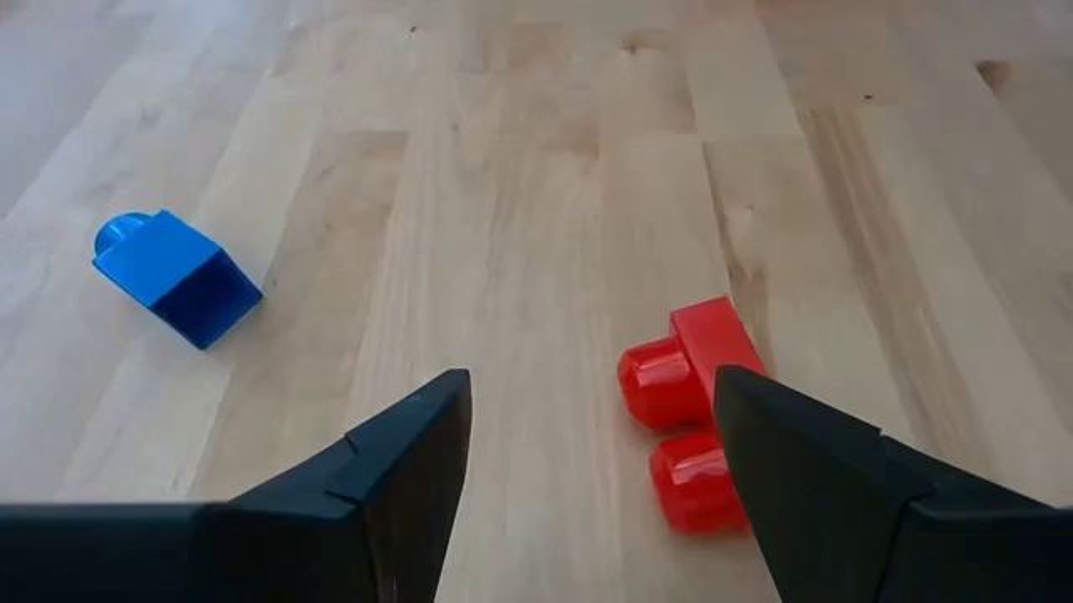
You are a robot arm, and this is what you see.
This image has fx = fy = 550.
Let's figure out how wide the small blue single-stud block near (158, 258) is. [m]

0.032 metres.

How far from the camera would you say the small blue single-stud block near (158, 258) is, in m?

0.194 metres.

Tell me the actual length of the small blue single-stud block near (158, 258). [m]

0.061 metres.

